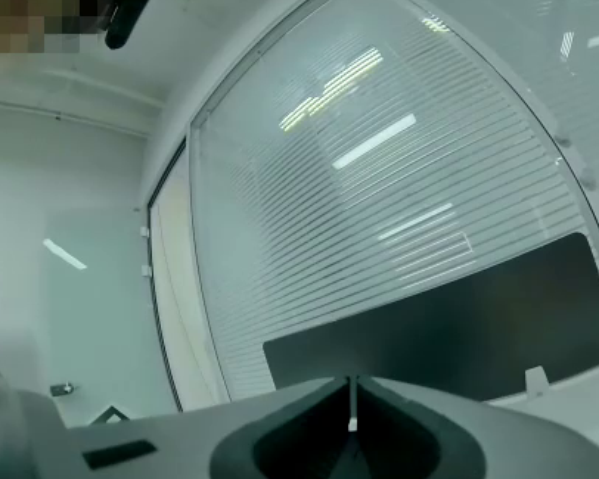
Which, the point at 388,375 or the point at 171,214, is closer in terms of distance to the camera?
the point at 388,375

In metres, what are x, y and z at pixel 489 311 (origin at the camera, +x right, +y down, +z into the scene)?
(0.312, 0.115, 0.271)

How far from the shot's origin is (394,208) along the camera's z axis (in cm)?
45.3

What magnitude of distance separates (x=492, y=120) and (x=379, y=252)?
1.234 feet

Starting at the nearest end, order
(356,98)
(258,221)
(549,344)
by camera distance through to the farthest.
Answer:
(549,344) → (356,98) → (258,221)

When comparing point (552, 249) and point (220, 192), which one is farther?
point (220, 192)

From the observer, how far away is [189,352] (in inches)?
49.79

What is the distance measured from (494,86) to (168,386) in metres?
2.174

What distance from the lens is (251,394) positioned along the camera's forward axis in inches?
27.77

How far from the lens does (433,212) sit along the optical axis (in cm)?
39.5

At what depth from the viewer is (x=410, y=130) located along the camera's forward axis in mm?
448

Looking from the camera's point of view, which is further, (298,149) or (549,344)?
(298,149)

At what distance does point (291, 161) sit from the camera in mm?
697

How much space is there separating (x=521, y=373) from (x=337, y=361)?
0.380 m

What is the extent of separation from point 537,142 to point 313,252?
1.861 feet

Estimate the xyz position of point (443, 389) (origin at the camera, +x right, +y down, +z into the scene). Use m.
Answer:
(0.257, 0.279, 0.297)

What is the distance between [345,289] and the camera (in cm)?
50.9

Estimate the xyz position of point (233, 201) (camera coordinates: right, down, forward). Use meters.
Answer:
(-0.256, -0.150, 0.887)

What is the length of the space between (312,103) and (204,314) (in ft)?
2.984

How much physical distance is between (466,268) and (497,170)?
0.205 meters

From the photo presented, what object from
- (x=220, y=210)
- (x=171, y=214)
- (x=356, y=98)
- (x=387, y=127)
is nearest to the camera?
(x=387, y=127)

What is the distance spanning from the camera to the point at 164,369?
54.43 inches

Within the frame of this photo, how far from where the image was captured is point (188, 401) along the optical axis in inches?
51.08
